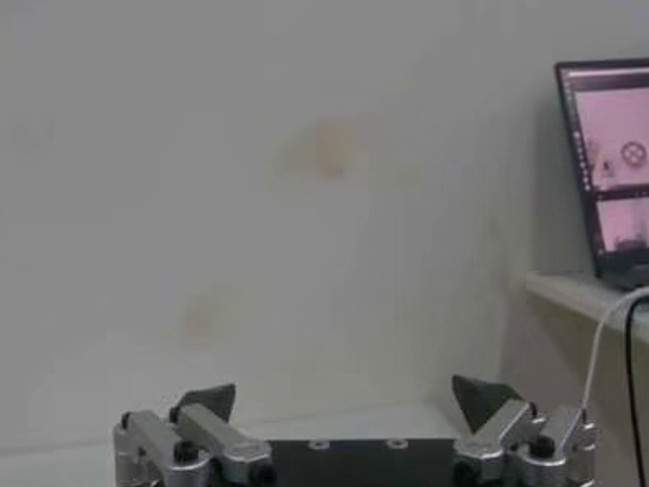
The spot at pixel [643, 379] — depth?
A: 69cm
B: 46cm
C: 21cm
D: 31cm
A: 69cm
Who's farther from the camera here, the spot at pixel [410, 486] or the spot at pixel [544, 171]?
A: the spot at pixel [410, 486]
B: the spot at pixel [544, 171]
B: the spot at pixel [544, 171]
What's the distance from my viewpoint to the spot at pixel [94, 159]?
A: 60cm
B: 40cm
A: 60cm
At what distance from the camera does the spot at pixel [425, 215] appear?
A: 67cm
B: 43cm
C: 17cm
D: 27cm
A: 67cm
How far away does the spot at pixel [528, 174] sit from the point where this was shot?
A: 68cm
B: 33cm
A: 68cm
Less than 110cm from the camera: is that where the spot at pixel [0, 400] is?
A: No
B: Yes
B: Yes
